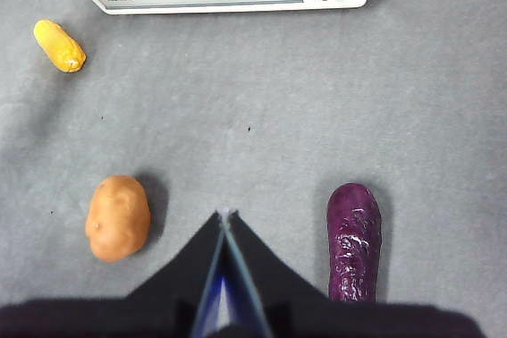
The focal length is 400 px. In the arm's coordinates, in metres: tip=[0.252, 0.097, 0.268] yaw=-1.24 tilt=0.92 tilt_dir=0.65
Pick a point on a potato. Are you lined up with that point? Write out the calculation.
Potato: pixel (118, 220)
Spot straight below the gripper: (337, 306)
Offset right in the picture: about -0.197 m
Offset up in the picture: about 0.080 m
Picture right, in the arm's axes = (cos(yaw), sin(yaw)) = (cos(-1.24), sin(-1.24)) = (0.325, -0.946)
Picture up, in the arm's axes = (-sin(yaw), cos(yaw)) = (0.946, 0.325)
Move = offset right * picture right + offset up * picture up = -0.197 * (0.325, -0.946) + 0.080 * (0.946, 0.325) = (0.012, 0.212) m
New position = tip + move = (0.252, 0.097) + (0.012, 0.212) = (0.264, 0.309) m
Distance to move = sqrt(0.012^2 + 0.212^2) = 0.212 m
Lined up (within 0.02 m)? 0.212 >= 0.02, so no
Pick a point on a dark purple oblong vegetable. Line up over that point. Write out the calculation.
Dark purple oblong vegetable: pixel (355, 221)
Spot straight below the gripper: (337, 306)
Offset right in the picture: about 0.028 m
Offset up in the picture: about 0.058 m
Picture right, in the arm's axes = (cos(yaw), sin(yaw)) = (cos(-1.24), sin(-1.24)) = (0.325, -0.946)
Picture up, in the arm's axes = (-sin(yaw), cos(yaw)) = (0.946, 0.325)
Move = offset right * picture right + offset up * picture up = 0.028 * (0.325, -0.946) + 0.058 * (0.946, 0.325) = (0.064, -0.008) m
New position = tip + move = (0.252, 0.097) + (0.064, -0.008) = (0.316, 0.089) m
Distance to move = sqrt(0.064^2 + (-0.008)^2) = 0.064 m
Lined up to begin with (within 0.02 m)? 0.064 >= 0.02, so no
